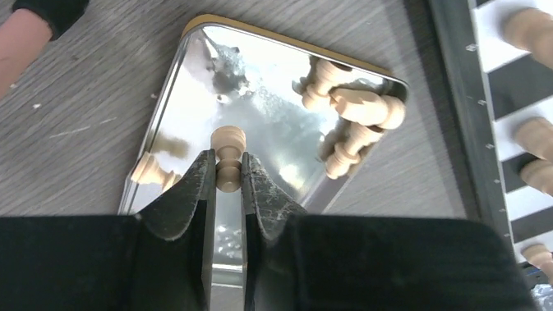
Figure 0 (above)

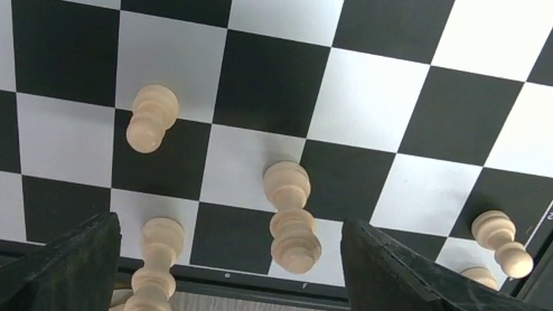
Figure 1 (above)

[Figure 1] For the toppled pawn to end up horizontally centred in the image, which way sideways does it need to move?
right

